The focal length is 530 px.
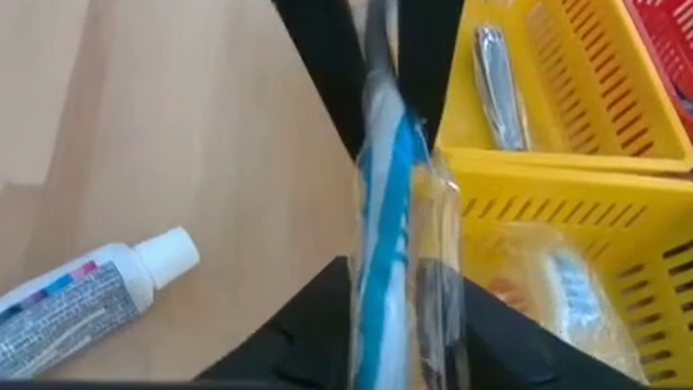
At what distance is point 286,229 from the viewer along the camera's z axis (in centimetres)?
21.5

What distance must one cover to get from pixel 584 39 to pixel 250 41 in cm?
16.5

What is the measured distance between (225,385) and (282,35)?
0.250m

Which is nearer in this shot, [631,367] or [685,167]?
[631,367]

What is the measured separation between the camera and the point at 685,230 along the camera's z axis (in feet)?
0.658

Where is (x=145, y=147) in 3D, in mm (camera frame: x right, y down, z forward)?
(-83, -20, 219)

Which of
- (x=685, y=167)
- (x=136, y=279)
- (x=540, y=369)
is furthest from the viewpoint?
(x=685, y=167)

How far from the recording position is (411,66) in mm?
92

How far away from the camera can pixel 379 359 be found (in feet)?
0.242

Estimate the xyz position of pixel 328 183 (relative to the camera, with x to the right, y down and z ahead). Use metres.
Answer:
(-0.008, -0.005, 0.230)

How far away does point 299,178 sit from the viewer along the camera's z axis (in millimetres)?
228

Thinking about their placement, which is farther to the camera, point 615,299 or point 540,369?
point 615,299

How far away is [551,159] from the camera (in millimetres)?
186

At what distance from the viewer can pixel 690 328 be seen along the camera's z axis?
0.195 metres

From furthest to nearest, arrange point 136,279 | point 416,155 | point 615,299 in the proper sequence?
point 615,299, point 136,279, point 416,155

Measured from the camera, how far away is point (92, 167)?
8.25 inches

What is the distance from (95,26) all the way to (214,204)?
10.7cm

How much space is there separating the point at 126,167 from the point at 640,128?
0.215 meters

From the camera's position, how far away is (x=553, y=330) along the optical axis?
17.7 centimetres

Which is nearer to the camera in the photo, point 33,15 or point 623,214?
point 623,214

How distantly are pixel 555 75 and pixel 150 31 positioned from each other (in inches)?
8.06

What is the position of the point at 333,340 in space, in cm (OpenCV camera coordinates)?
(-0.2, 1.9, 7.0)

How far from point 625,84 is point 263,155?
0.537ft
